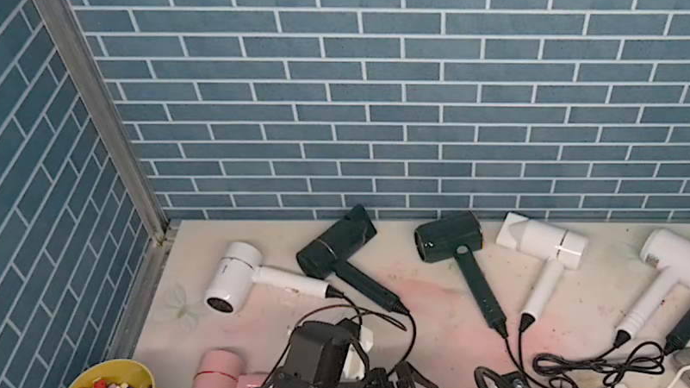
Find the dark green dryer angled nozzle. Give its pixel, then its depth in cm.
(329, 254), 111.4 cm
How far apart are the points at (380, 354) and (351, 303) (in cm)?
12.4
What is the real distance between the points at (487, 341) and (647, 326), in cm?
27.3
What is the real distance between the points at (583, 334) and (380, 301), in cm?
35.1
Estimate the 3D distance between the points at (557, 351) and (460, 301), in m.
0.190
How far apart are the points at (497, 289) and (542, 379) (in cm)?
19.5
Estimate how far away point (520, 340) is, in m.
1.056
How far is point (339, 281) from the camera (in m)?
1.124
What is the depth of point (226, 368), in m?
0.966
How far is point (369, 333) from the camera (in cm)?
83.5
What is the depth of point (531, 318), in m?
1.069
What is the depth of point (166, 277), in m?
1.162
